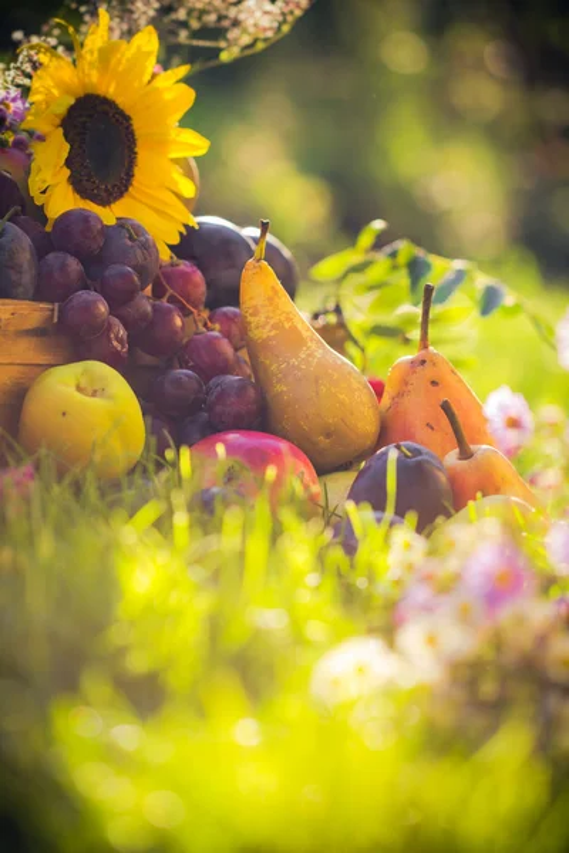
1. Checking: how far is the purple grape at pixel x=235, y=404 from my camera right now? (Unit: m) Format: JSON
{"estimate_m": 0.862}
2. please estimate depth for the yellow apple at pixel x=84, y=418
(Unit: m) Format: JSON
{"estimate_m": 0.805}
3. Estimate the extra distance from the camera to the sunflower at pixel x=113, y=134 compared with the dark plum at pixel x=410, y=484. (Unit: m) Format: JSON
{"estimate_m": 0.124}
4. Guess how far the red apple at pixel x=255, y=464 is from the lens. (Unit: m) Format: JSON
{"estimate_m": 0.813}
